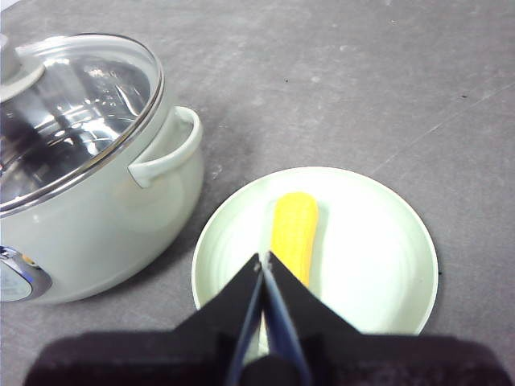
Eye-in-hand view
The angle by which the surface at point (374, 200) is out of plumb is 48 degrees.
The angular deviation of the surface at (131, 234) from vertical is 1 degree.
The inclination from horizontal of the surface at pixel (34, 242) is 84 degrees.
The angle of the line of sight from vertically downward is 41 degrees.
